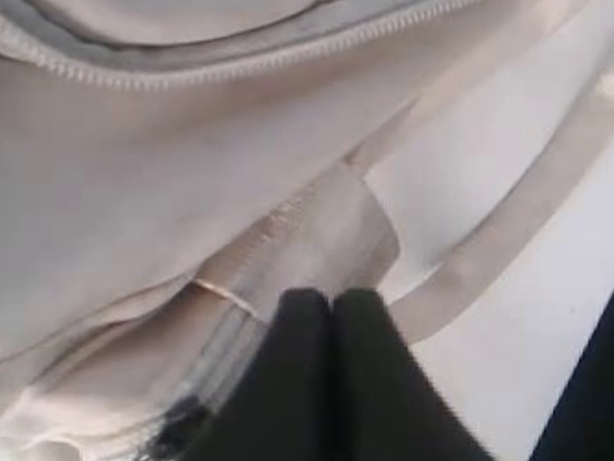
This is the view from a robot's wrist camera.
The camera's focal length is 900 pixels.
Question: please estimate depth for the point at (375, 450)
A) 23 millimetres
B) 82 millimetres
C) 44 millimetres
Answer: B

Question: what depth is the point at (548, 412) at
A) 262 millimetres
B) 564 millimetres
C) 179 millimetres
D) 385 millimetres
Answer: D

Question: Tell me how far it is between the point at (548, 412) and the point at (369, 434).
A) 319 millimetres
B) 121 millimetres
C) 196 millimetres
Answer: A

